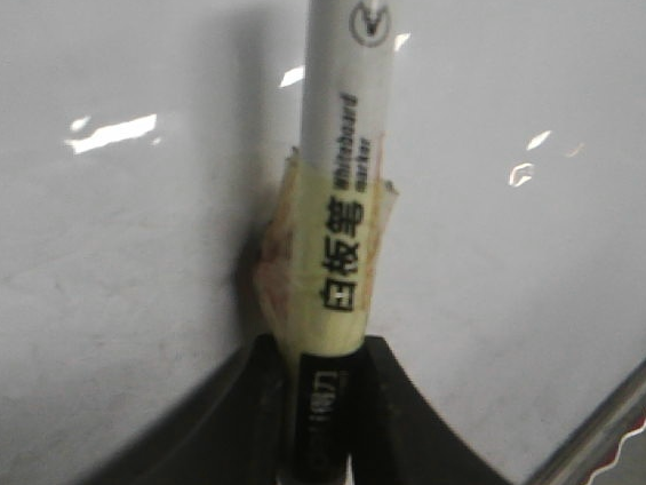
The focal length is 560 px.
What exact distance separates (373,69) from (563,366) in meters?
0.156

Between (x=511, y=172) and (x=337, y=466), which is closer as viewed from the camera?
(x=337, y=466)

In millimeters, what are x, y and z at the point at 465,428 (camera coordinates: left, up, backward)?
(-42, -55, -172)

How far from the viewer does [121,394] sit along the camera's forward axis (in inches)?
4.36

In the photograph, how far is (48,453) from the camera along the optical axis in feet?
0.347

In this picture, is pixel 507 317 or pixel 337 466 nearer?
pixel 337 466

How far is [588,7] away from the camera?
0.531 feet

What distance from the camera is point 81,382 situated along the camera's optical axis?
106 millimetres

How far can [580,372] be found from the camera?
206 millimetres

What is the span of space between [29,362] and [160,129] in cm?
4.7

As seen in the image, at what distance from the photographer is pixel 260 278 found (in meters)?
0.107

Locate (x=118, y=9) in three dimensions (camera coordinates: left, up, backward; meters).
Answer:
(0.034, 0.039, -0.094)

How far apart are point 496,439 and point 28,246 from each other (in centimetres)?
14.8

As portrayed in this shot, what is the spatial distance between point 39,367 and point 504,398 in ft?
0.444

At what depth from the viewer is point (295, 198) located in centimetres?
9.7

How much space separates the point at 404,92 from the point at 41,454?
0.105 meters

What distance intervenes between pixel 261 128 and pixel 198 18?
2.4cm

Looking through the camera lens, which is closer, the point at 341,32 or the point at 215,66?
the point at 341,32

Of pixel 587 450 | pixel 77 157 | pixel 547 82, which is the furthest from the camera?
pixel 587 450

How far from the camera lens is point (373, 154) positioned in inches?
3.29

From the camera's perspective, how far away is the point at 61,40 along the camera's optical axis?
3.57 inches

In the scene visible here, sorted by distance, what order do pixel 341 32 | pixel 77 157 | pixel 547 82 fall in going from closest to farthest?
pixel 341 32, pixel 77 157, pixel 547 82

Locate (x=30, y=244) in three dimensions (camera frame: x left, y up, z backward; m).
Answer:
(0.049, 0.000, -0.096)
